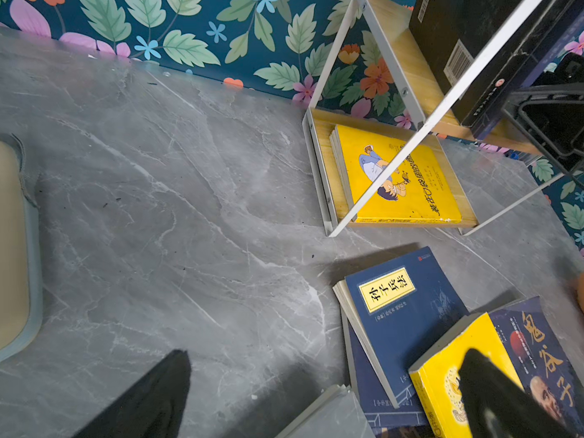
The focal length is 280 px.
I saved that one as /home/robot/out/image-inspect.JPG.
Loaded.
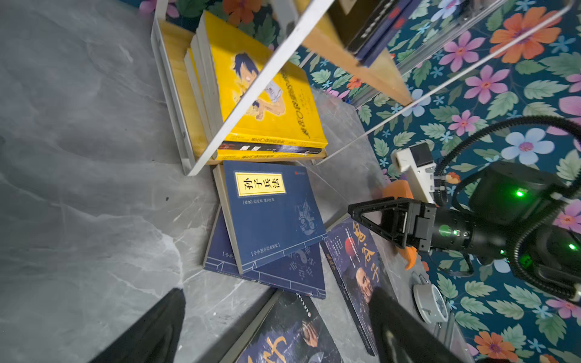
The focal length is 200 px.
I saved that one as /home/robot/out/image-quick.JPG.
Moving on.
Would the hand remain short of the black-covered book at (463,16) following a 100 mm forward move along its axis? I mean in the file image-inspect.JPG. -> yes
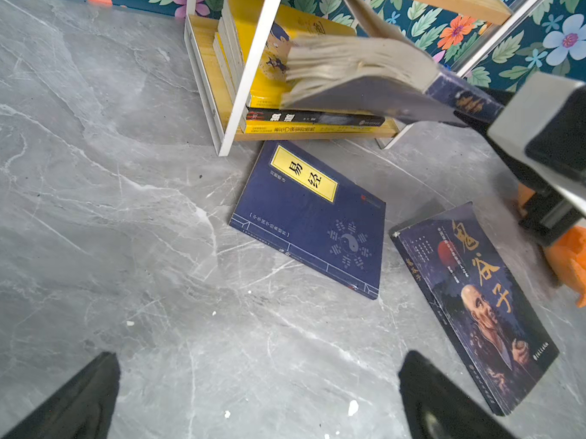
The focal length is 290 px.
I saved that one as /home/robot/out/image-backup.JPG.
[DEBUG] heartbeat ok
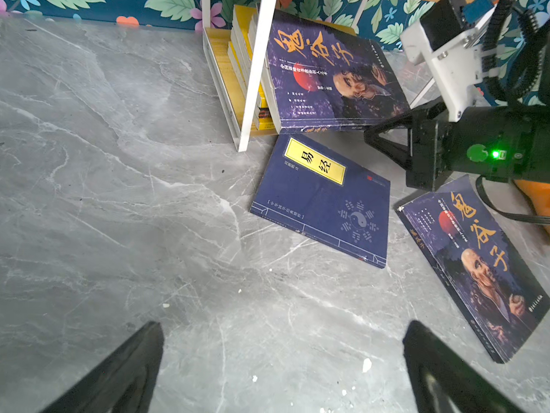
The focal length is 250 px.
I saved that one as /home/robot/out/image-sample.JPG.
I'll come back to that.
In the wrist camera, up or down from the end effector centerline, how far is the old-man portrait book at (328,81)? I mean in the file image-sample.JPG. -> 67 mm up
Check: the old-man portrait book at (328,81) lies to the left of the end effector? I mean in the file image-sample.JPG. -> no
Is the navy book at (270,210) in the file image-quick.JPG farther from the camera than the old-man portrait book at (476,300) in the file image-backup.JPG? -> no
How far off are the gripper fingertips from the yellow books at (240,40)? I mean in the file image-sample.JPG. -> approximately 338 mm
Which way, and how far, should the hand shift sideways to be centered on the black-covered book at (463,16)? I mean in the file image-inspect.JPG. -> 118 mm right
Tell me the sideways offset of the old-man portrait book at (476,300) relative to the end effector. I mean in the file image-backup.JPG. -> 282 mm right
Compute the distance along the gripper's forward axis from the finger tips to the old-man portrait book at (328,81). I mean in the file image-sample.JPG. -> approximately 281 mm
